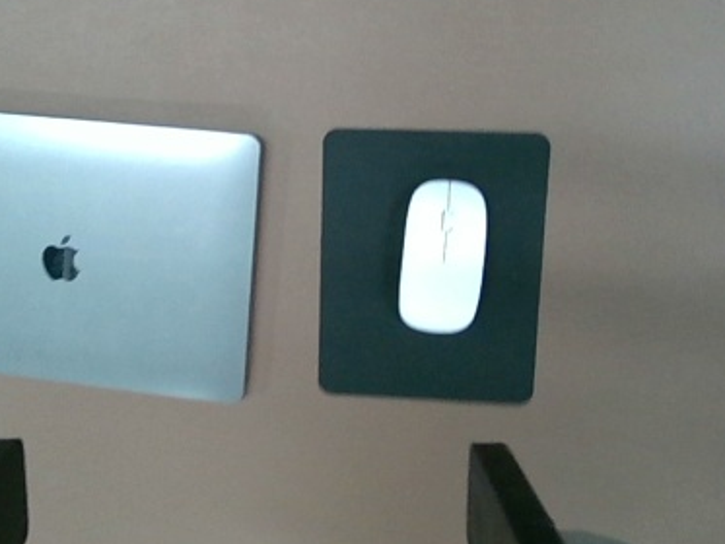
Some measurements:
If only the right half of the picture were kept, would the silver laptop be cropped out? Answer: yes
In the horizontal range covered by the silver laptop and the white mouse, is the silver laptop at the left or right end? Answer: left
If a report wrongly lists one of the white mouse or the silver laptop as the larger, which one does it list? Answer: the white mouse
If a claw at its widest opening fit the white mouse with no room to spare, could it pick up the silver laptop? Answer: no
